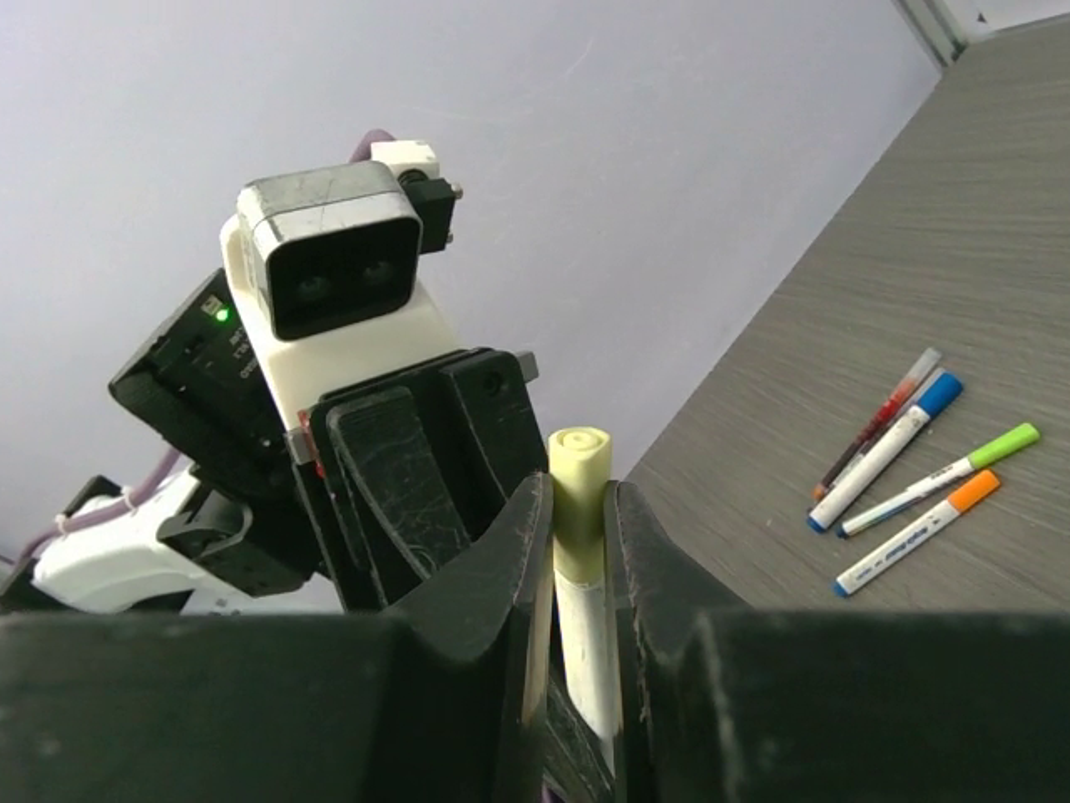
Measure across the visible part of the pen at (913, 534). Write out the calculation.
Actual size ≈ 12.2 cm
Opposite edges: (836, 592), (994, 475)
Apparent size = √((994 − 836)² + (592 − 475)²) = 197 px
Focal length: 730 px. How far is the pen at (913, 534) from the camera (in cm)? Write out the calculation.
Distance = focal length × actual size / apparent size = 730 × 12.2 / 197 = 45.2 cm
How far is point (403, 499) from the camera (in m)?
0.190
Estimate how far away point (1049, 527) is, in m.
0.400
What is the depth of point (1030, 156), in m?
0.589
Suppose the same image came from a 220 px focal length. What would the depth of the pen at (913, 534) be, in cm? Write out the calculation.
Distance = focal length × actual size / apparent size = 220 × 12.2 / 197 = 13.6 cm
